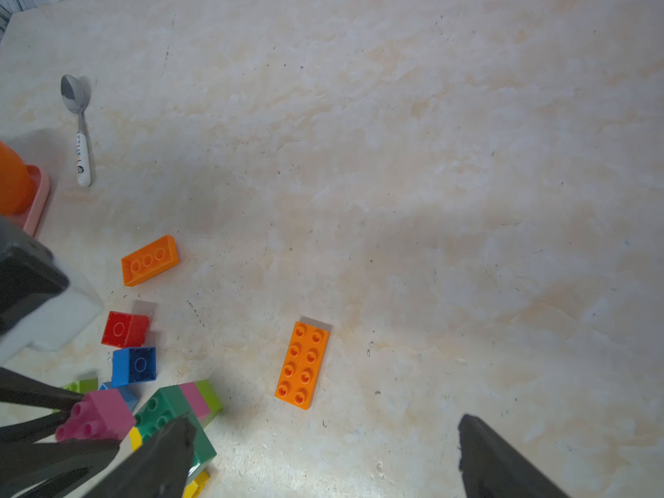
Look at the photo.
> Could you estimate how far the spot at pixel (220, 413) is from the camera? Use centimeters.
24.8
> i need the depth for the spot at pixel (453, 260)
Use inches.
9.5
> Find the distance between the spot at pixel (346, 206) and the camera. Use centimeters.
27.6
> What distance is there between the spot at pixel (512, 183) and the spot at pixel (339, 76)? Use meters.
0.207
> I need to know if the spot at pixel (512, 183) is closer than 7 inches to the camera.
No.
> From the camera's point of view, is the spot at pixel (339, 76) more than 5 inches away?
Yes.
